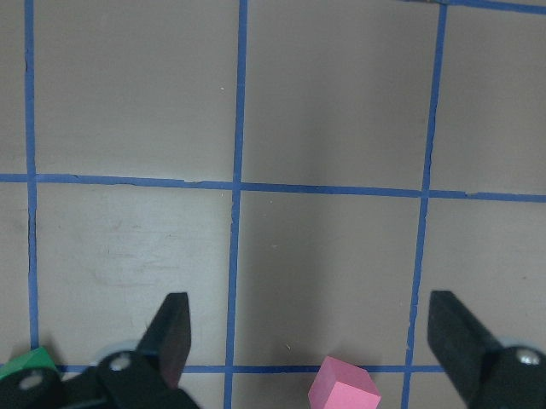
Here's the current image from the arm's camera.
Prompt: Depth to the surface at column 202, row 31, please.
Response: I'd say 46.2 centimeters.

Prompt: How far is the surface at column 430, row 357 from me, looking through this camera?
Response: Somewhere near 53.4 centimeters.

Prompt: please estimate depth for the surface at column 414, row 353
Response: Depth: 53.1 centimeters.

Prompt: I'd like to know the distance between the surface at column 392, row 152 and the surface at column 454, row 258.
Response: Best guess: 16.3 centimeters.

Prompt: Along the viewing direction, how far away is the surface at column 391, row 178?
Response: About 50.2 centimeters.

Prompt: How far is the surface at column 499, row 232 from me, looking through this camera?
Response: That's 52.4 centimeters.

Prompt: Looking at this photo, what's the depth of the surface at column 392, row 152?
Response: Its depth is about 49.8 centimeters.

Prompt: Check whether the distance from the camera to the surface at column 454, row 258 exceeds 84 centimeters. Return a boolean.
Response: false

